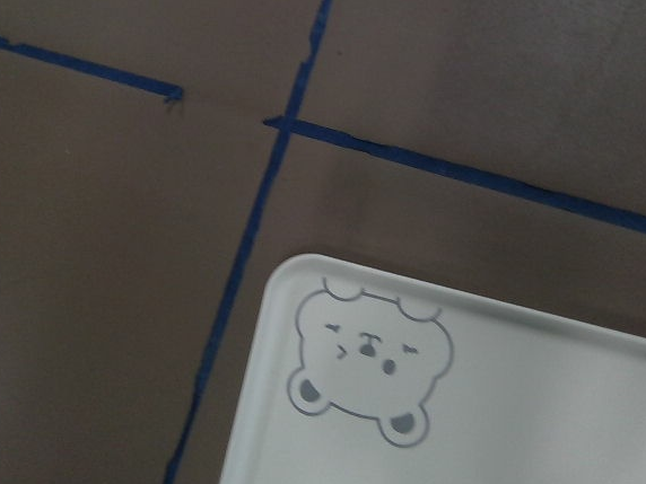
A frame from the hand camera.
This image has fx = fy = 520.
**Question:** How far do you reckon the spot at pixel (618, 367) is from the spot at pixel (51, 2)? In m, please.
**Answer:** ~0.497 metres

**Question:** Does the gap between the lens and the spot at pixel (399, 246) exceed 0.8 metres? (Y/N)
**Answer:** N

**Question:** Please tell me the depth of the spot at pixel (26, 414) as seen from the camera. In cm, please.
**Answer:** Roughly 40.2 centimetres.

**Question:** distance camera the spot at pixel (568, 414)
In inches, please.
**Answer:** About 12.1 inches.

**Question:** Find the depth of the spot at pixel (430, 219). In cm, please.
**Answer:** That's 33.6 centimetres.

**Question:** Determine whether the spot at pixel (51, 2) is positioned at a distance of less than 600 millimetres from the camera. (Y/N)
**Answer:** Y

